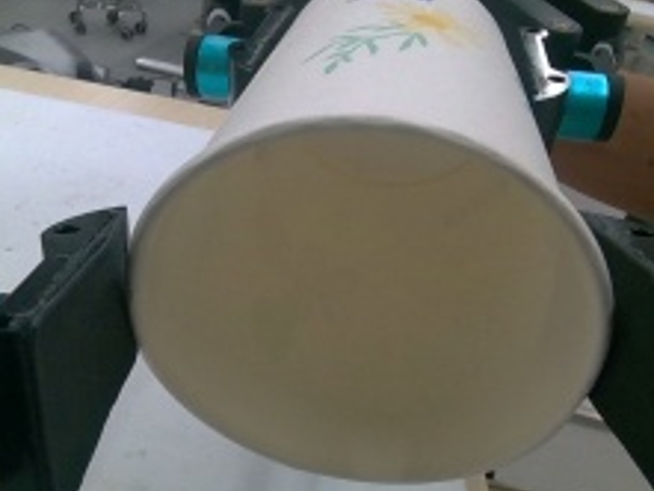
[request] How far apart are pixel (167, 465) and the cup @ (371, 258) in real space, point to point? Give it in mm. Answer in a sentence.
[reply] Taking depth into account, pixel (167, 465) and the cup @ (371, 258) are 171 millimetres apart.
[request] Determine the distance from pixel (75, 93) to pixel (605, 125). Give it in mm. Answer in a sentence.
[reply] Pixel (75, 93) and pixel (605, 125) are 493 millimetres apart.
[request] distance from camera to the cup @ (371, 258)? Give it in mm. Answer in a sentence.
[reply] The cup @ (371, 258) sits 83 millimetres from the camera.
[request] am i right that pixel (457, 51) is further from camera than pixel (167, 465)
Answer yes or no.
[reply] No.
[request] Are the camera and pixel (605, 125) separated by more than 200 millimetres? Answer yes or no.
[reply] No.
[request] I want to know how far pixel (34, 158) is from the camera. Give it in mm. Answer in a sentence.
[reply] Pixel (34, 158) lies at roughly 413 millimetres from the camera.
